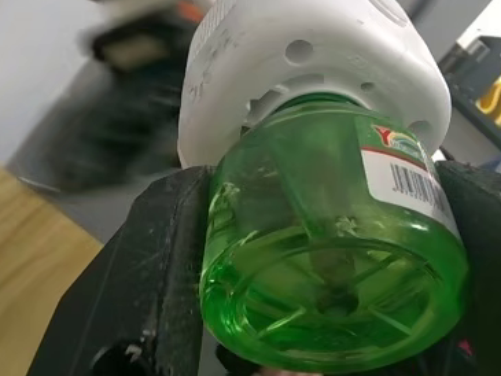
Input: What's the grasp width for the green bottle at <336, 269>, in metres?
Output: 0.038 metres
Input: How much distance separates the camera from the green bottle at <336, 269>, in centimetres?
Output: 7.7 centimetres
